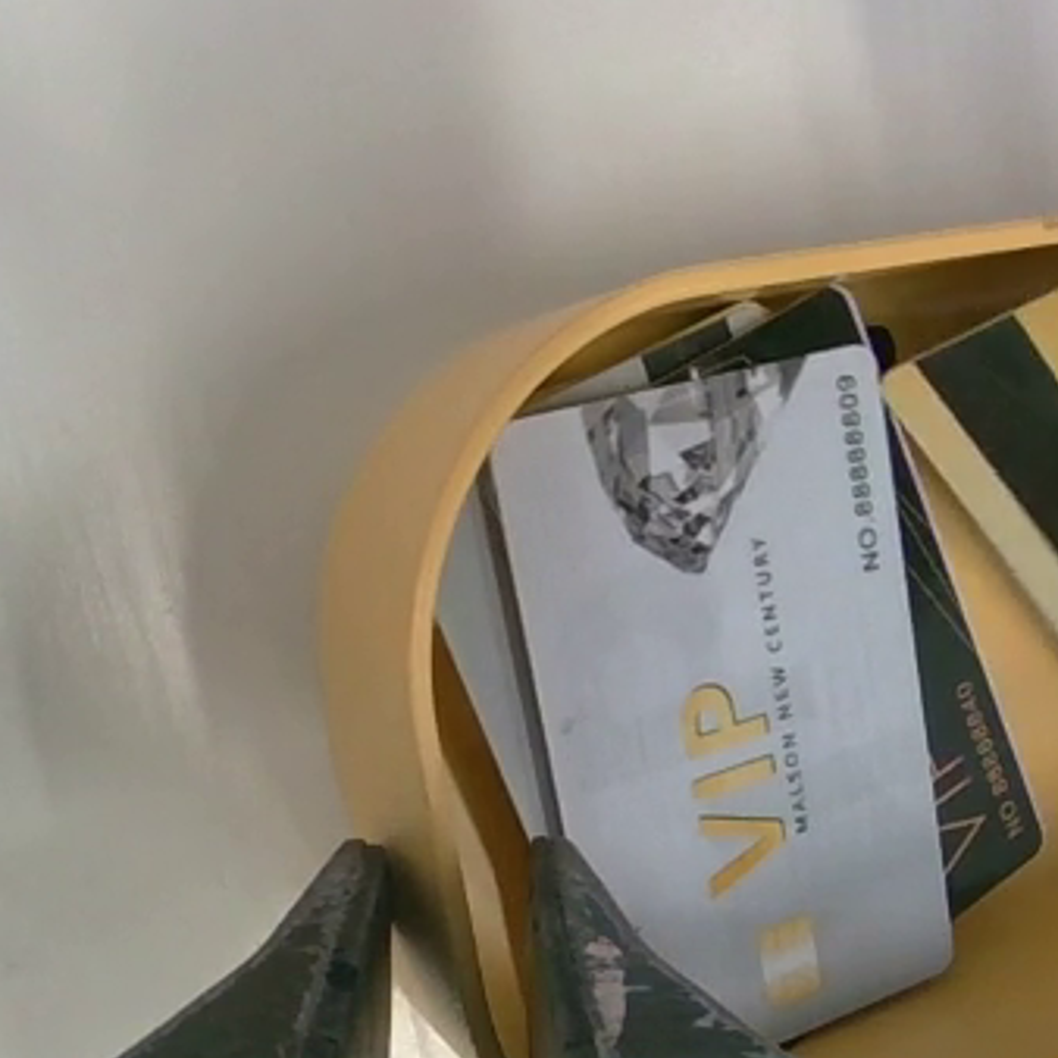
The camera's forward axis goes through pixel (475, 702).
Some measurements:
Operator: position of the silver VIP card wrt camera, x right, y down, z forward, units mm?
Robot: (26, -24, 158)
